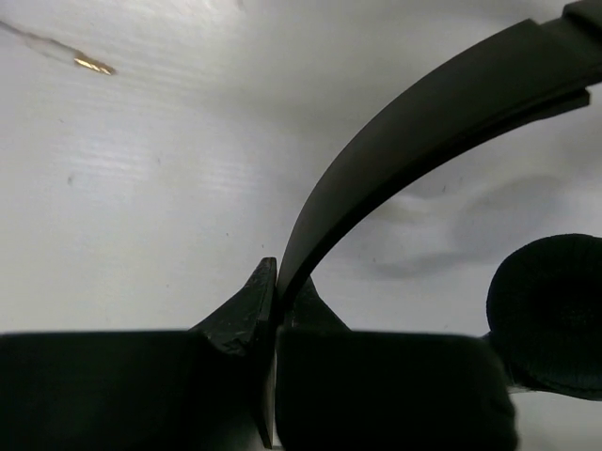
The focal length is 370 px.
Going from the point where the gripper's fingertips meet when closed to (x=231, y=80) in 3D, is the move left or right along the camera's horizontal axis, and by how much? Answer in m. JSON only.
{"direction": "left", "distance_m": 0.027}

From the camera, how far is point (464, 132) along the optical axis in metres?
0.061

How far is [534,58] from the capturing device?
0.061 metres

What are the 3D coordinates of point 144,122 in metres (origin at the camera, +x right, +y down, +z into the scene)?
(-0.079, -0.054, 0.185)

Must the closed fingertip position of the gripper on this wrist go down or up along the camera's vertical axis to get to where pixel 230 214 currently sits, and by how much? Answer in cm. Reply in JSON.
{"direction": "up", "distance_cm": 2.5}

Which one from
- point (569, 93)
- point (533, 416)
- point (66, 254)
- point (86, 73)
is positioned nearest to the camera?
point (569, 93)

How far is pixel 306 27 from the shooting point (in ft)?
0.548

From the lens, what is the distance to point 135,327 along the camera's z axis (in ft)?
0.868

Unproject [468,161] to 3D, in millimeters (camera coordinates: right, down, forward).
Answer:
(96, -39, 210)

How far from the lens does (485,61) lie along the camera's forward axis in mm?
68

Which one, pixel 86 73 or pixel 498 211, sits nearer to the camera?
pixel 86 73

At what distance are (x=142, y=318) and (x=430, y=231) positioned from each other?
20.6cm

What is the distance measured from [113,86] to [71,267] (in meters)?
0.122

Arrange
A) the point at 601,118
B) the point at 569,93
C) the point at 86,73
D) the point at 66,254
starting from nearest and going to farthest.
the point at 569,93
the point at 86,73
the point at 601,118
the point at 66,254

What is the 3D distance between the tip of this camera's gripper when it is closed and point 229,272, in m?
0.102

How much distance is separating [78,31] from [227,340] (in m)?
0.165

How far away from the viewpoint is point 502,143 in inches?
8.06

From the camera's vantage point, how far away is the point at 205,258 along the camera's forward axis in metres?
0.235

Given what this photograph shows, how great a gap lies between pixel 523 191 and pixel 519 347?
108 millimetres

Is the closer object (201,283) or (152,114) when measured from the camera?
(152,114)

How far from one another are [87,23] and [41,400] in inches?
7.15

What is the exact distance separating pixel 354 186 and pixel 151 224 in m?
0.172

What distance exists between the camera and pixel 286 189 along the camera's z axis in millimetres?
212

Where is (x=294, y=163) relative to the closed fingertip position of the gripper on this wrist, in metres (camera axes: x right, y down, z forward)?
(0.003, -0.052, 0.054)

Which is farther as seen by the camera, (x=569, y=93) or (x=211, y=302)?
(x=211, y=302)

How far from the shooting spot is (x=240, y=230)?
225mm

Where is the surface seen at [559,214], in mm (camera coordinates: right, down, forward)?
(165, -9, 234)
